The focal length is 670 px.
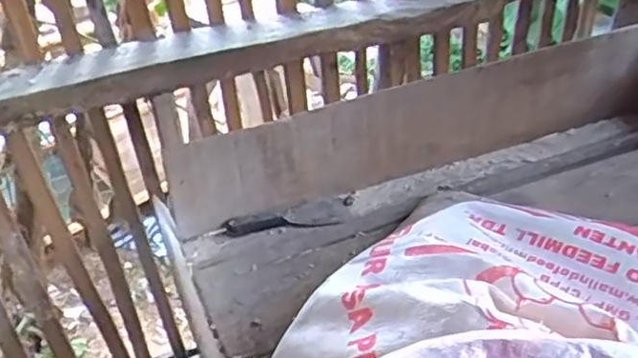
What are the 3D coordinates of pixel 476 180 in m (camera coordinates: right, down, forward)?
(0.244, 0.002, 1.035)

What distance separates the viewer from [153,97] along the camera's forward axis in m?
0.908

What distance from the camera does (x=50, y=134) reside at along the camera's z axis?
37.56 inches

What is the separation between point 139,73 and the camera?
86.3 cm

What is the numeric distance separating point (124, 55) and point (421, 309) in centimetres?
53.4

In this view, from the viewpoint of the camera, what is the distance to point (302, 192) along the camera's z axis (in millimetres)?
1043

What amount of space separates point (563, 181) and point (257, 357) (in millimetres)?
548

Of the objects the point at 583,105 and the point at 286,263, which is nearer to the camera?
the point at 286,263

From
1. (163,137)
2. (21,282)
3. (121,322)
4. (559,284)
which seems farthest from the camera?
(121,322)

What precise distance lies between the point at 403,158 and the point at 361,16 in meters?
0.242

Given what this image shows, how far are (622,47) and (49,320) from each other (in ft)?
3.361

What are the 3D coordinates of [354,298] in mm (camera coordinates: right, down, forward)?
(36, 123, 686)

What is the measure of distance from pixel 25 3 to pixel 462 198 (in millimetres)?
641

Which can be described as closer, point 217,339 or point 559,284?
point 559,284

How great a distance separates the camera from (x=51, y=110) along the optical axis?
0.851 meters

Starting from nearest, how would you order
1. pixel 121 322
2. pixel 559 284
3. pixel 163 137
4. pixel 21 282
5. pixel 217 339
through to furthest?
1. pixel 559 284
2. pixel 217 339
3. pixel 163 137
4. pixel 21 282
5. pixel 121 322

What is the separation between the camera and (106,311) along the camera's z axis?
3.780 feet

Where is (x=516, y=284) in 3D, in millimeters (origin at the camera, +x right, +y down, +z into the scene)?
(192, 103, 648)

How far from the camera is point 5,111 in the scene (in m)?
0.822

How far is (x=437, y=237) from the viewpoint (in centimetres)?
75.6

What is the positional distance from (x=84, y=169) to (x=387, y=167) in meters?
0.463

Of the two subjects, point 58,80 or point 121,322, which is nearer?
point 58,80

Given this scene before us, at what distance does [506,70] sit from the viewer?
1.014 m
